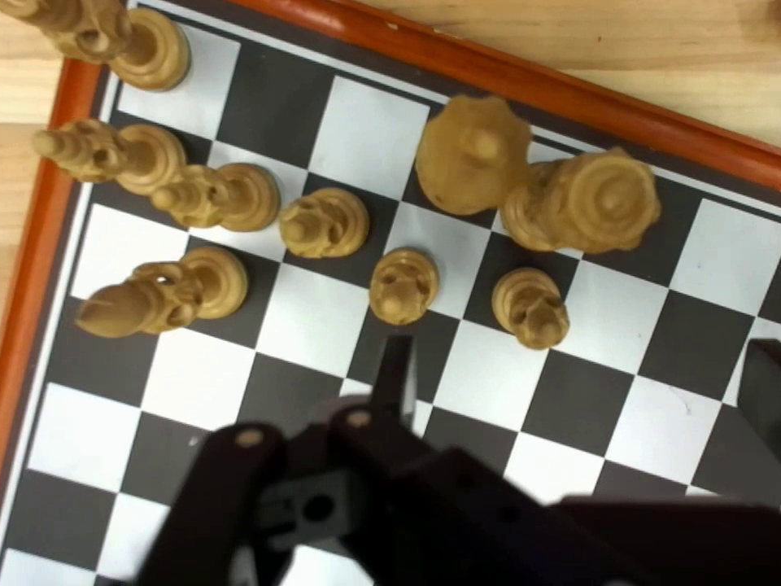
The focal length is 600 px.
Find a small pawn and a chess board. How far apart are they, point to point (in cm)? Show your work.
Small pawn: at (403, 286), depth ≈ 21.6 cm
Chess board: at (602, 417), depth ≈ 26.0 cm
Offset in the image plane ≈ 10.0 cm
Depth offset = 26.0 − 21.6 = 4.4 cm
Total distance = √(offset in the image plane² + depth offset²) = √(10.0² + 4.4²) = 10.9 cm
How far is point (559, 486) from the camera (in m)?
0.27
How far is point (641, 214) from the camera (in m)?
0.15
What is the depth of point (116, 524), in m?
0.26
